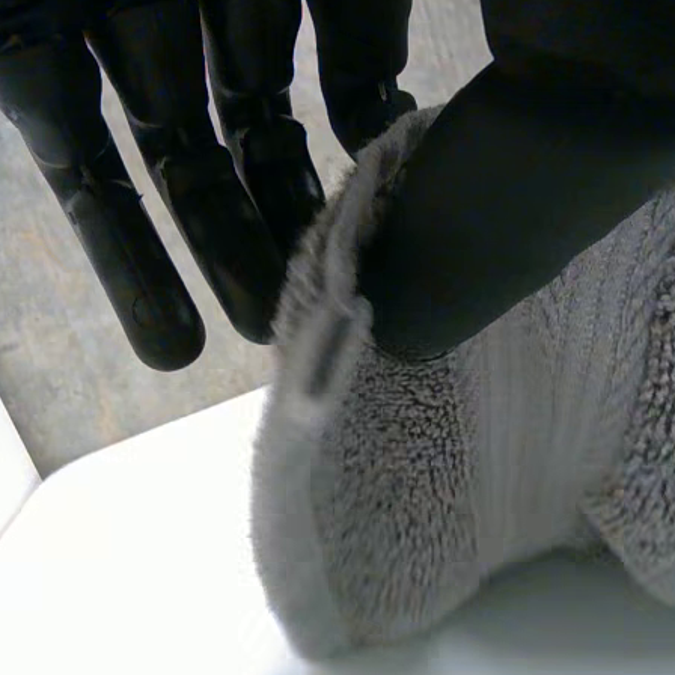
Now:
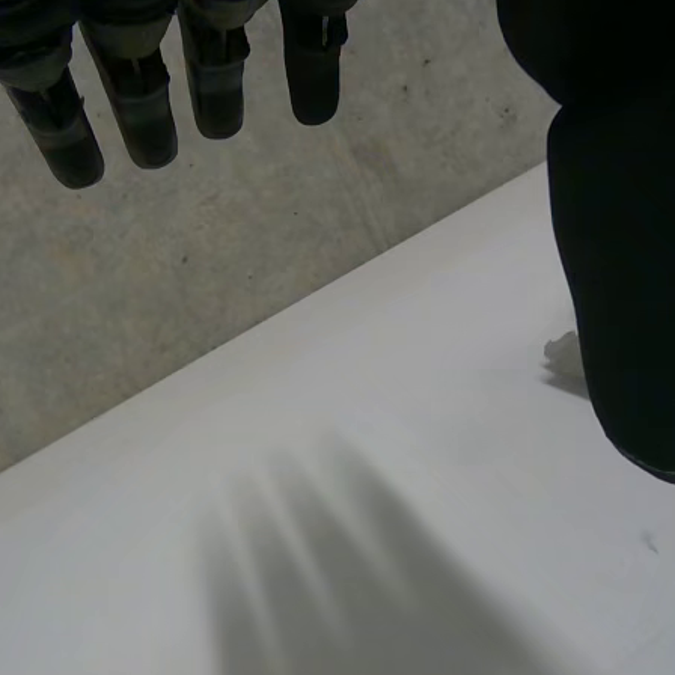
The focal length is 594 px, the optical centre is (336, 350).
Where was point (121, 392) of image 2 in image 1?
[236, 388]
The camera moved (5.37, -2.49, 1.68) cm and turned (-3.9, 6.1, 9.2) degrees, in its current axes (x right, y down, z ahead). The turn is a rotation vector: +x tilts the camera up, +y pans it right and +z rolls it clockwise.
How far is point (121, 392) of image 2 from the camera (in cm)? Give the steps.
In image 1: (236, 388)
Lens distortion: small
Corrected for the turn = (236, 388) rotated by (3.9, -6.1, -9.2) degrees = (175, 369)
Disparity in x = 175 − 121 = 54 px
Pixels from centre = 175 − 336 = -161 px
Depth = (focal length × move right − pixels from centre × move ahead) / disparity = (594 × 5.37 − (-161) × 1.68) / 54 = (3189.78 − (-270.48)) / 54 = 3460.26 / 54 = 64.1 cm
